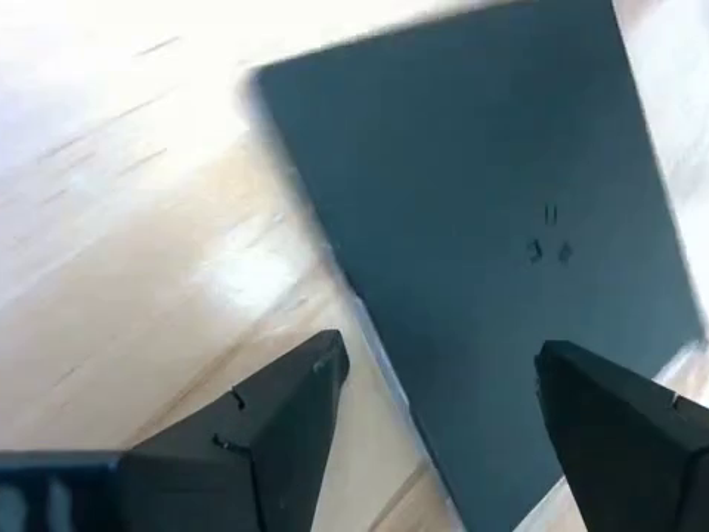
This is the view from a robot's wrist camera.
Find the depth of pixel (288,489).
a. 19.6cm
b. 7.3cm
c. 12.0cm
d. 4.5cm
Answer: b
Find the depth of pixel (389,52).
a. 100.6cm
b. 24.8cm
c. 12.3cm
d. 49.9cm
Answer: c
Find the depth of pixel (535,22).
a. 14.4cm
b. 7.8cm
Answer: a
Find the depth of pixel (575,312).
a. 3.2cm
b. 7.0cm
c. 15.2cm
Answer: c
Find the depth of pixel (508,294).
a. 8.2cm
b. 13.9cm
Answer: b
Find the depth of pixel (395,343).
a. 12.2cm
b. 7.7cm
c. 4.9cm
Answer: a
